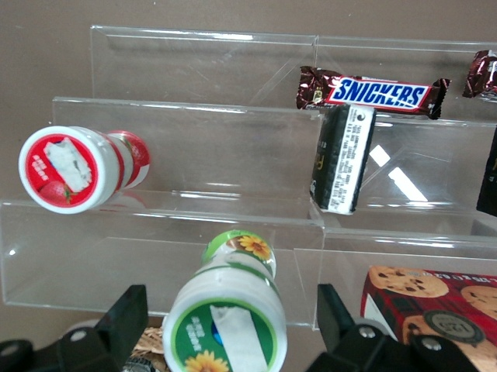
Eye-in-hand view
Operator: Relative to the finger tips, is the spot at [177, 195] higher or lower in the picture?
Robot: higher
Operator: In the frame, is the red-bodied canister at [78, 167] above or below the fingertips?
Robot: above
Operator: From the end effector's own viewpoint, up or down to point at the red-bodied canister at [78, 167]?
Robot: up
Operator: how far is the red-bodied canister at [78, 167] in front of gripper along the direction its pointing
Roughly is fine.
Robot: roughly 3 centimetres
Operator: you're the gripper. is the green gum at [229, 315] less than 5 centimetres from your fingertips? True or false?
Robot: true
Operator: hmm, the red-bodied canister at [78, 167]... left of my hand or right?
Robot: left
